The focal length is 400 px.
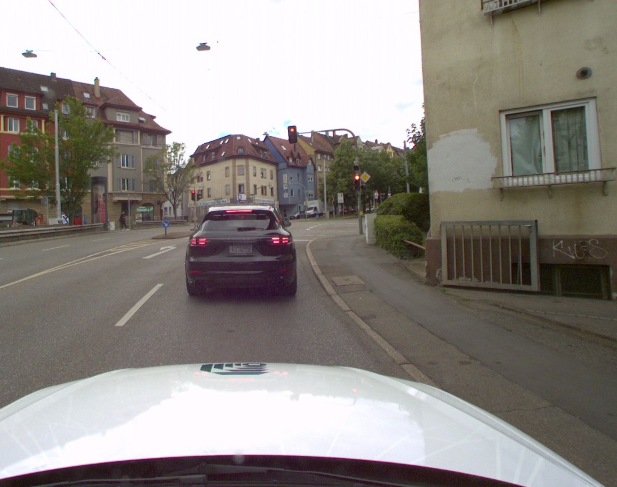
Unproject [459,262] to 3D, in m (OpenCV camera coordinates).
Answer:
(2.49, 0.29, 7.79)

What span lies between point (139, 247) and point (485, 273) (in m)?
12.9

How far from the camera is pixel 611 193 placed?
7.05 meters

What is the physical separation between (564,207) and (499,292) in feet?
5.39

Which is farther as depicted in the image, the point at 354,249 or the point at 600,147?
the point at 354,249

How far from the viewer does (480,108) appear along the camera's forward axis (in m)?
7.58

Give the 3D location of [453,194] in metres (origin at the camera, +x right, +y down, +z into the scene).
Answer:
(2.45, -0.90, 7.84)

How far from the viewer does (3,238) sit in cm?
1780

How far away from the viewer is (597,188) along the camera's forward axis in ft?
23.3

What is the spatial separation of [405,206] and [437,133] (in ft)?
31.7

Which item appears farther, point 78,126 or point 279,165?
point 279,165

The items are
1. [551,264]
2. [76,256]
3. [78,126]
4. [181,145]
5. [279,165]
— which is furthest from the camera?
[279,165]

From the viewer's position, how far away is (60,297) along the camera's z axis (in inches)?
264

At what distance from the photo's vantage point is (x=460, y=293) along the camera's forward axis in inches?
285

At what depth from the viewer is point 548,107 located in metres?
7.28

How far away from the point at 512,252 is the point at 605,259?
3.67 feet

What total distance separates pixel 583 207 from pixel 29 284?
10.2m

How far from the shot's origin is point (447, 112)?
307 inches

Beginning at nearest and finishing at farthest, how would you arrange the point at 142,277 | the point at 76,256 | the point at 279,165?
the point at 142,277 < the point at 76,256 < the point at 279,165

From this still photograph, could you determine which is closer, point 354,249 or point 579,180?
point 579,180

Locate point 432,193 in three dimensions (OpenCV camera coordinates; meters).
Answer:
(2.14, -0.94, 7.98)

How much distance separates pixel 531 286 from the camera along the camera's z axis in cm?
729

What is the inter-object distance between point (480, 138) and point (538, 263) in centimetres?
226
